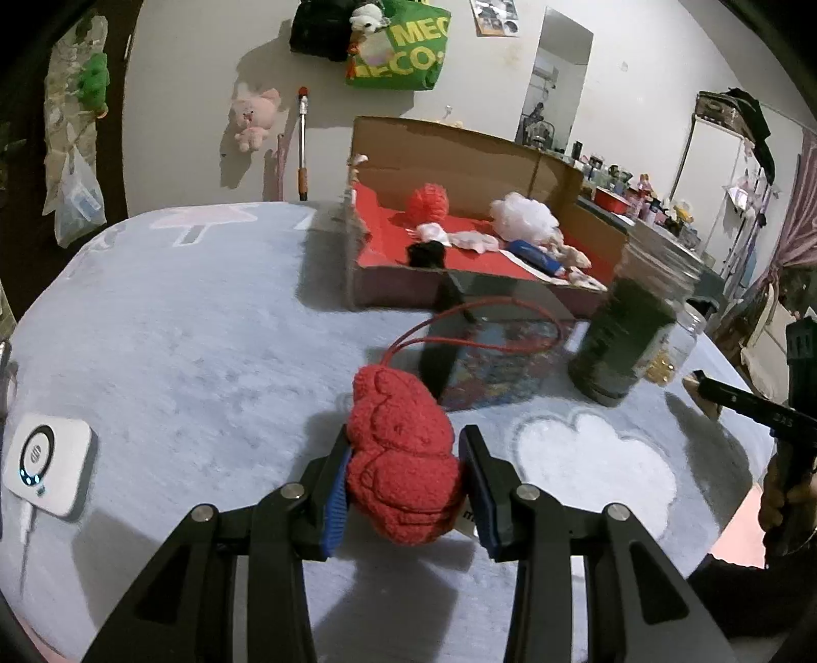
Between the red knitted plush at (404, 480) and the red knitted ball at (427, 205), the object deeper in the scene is the red knitted ball.
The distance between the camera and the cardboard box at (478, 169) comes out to 0.39 meters.
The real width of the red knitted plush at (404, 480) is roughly 0.03 meters.
